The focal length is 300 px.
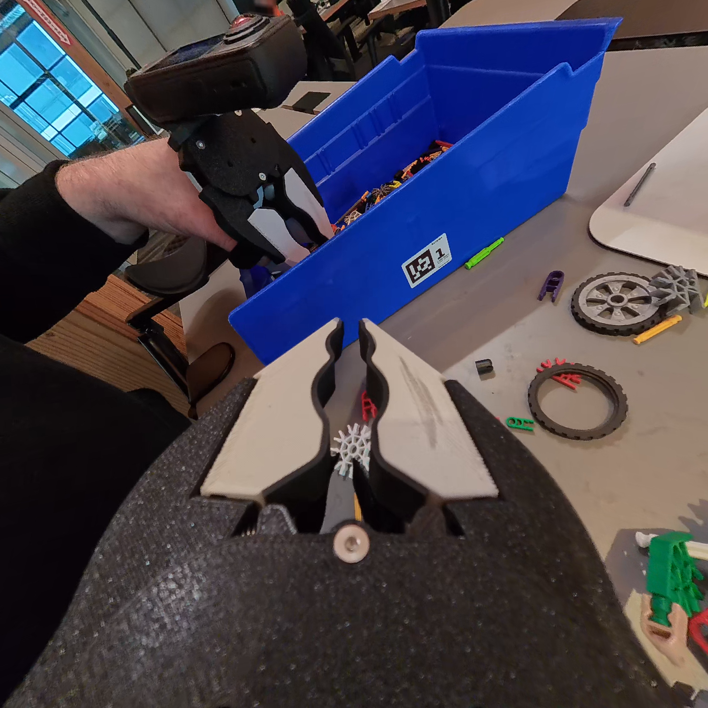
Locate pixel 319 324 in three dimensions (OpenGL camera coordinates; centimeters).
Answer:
(-2.7, 2.3, -23.2)

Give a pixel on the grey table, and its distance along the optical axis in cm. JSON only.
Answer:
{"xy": [583, 479], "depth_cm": 15.4}

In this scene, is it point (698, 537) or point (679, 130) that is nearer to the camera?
point (698, 537)

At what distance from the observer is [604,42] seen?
6.60 inches

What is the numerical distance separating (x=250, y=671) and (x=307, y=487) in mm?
32

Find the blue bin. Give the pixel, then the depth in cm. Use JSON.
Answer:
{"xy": [440, 214], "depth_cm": 20.5}

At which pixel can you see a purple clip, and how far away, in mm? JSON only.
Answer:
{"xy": [551, 284], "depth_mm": 214}

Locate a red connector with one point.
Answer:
(367, 406)

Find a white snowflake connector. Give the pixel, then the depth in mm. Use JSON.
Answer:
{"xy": [350, 446], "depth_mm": 216}

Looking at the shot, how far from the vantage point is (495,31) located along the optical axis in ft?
0.739

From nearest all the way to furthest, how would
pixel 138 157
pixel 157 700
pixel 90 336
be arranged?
pixel 157 700
pixel 138 157
pixel 90 336

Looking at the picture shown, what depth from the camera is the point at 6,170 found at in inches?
121.10

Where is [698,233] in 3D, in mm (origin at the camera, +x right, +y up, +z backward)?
(214, 74, -184)

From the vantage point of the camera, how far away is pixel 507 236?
25.3cm

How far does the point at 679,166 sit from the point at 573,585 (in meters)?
0.306

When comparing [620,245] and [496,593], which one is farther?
[620,245]

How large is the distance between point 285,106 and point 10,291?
60.52 inches

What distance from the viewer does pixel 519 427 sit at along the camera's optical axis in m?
0.176

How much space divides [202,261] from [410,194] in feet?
0.829

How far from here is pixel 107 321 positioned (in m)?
0.528

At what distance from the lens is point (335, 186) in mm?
353

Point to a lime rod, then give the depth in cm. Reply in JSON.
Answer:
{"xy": [483, 253], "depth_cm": 25.0}

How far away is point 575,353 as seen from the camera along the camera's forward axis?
186mm
